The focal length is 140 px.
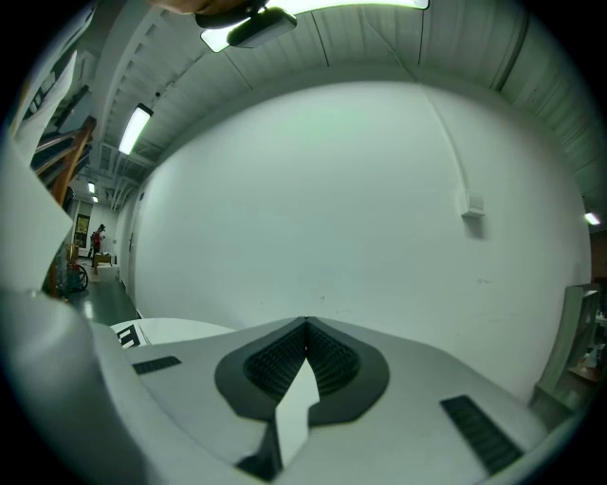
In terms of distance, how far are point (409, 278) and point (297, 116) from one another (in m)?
0.904

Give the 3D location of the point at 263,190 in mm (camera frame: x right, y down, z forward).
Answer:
(-188, -236, 615)

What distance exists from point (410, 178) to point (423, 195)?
0.250ft

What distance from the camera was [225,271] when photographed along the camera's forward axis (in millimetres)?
632

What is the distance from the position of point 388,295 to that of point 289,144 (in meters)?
0.749

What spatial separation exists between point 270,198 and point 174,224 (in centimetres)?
93.8

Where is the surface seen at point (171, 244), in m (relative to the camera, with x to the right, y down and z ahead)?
(-1.055, 0.016, 0.891)

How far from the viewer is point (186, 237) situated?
31.68 inches

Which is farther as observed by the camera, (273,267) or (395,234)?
(273,267)

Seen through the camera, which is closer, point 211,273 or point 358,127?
point 358,127

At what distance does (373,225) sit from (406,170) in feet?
0.827

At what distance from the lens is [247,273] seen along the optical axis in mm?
586

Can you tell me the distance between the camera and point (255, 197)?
625mm

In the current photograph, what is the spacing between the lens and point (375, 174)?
45.7cm

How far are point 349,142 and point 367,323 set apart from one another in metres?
0.683

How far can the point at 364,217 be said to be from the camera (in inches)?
17.85

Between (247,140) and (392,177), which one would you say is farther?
(247,140)

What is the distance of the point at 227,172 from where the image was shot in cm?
73.7

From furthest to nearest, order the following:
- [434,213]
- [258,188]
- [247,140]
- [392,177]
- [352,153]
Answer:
[247,140]
[258,188]
[352,153]
[392,177]
[434,213]

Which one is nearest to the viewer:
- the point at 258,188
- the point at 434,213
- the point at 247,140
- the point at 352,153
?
the point at 434,213

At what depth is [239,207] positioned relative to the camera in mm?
653

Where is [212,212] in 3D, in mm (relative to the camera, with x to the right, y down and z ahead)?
(-521, -172, 726)

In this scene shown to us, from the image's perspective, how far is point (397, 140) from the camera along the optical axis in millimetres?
437
